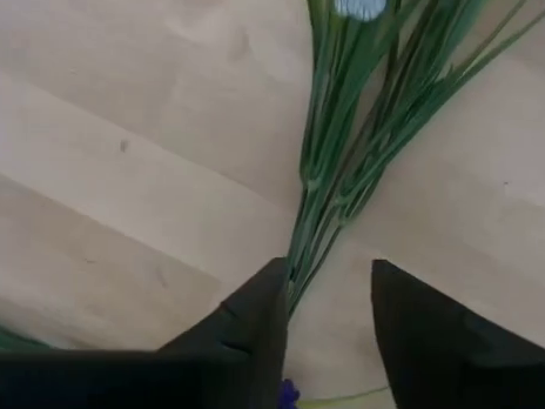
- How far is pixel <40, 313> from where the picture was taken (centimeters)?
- ~20.2 centimeters
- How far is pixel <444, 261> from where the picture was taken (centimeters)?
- ~16.2 centimeters
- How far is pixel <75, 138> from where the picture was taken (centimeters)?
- ~17.8 centimeters
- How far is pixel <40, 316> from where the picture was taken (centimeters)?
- ~20.2 centimeters
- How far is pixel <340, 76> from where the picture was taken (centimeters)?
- ~14.4 centimeters
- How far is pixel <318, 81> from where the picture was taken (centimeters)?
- ~15.3 centimeters
